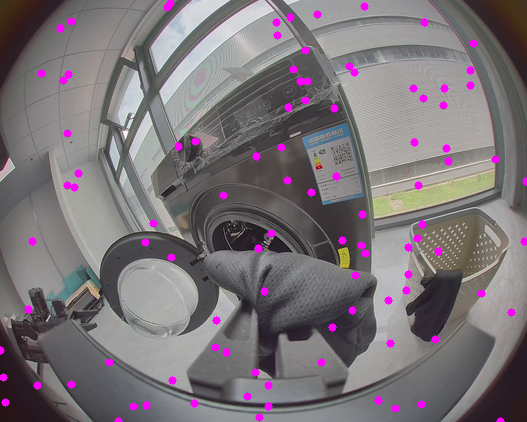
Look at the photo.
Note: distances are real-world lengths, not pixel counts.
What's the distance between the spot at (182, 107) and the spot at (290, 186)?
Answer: 1.558 metres
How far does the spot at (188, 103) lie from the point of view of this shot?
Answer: 1.056 metres
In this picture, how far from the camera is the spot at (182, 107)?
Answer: 1.099 metres
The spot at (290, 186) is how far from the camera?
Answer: 0.232 metres
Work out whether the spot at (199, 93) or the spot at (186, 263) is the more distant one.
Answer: the spot at (199, 93)
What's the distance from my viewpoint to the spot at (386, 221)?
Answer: 0.785 metres
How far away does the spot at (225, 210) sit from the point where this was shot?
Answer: 0.340 metres
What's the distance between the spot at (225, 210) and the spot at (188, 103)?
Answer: 1.391 metres
